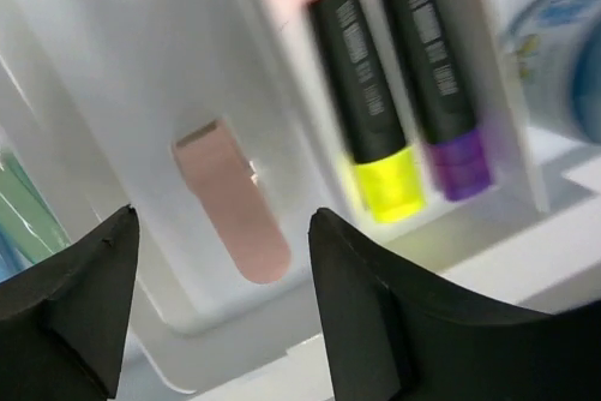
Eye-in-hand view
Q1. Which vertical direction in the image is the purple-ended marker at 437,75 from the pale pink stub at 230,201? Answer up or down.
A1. Up

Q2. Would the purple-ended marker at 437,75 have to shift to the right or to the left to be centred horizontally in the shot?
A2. Left

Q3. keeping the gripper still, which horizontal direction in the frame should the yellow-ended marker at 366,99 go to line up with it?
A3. Left

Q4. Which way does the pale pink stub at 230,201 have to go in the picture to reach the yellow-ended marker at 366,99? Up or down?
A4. Up

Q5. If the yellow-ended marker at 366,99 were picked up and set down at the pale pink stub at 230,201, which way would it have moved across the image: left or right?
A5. Left

